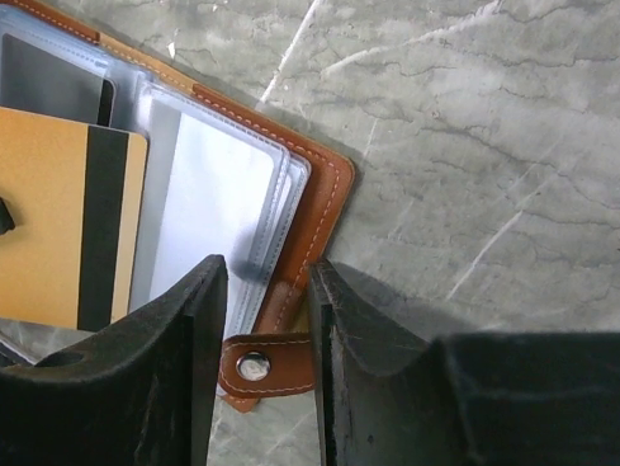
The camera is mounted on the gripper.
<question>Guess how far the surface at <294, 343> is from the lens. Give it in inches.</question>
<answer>6.0in</answer>
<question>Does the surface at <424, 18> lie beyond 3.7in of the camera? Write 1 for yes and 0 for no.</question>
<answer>1</answer>
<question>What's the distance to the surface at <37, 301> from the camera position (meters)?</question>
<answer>0.181m</answer>
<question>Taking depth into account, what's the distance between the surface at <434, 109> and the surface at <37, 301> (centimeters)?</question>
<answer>15.4cm</answer>
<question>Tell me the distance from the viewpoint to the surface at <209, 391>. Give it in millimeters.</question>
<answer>112mm</answer>
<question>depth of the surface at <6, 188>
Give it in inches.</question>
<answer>6.2in</answer>
